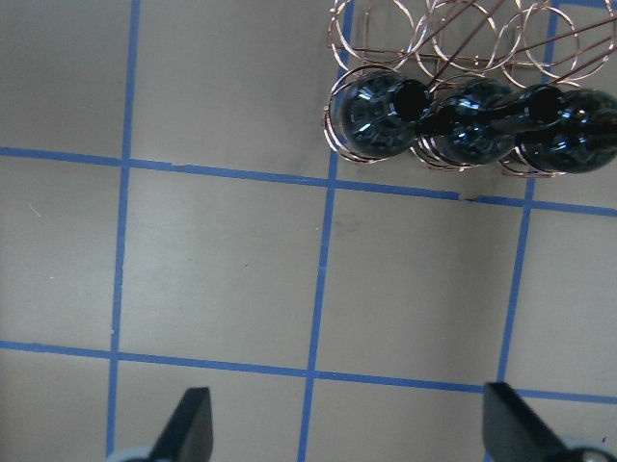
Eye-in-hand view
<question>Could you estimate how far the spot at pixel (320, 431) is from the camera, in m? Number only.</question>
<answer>0.569</answer>
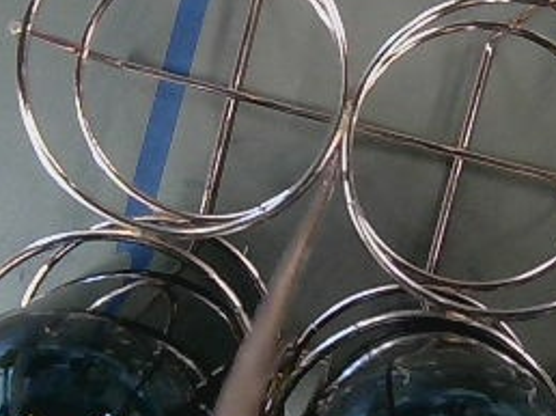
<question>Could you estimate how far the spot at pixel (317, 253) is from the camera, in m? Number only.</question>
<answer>0.379</answer>
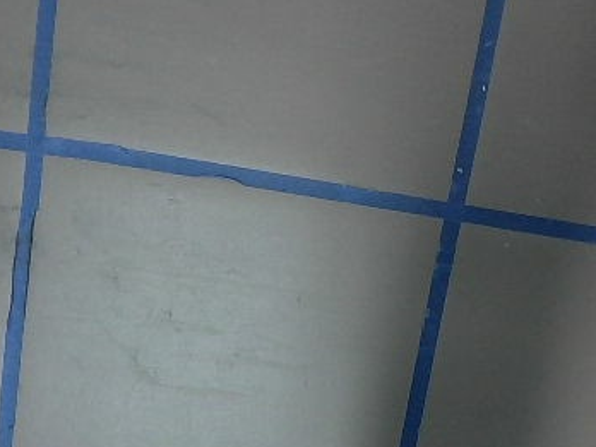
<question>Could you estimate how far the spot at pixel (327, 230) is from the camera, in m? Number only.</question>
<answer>0.455</answer>
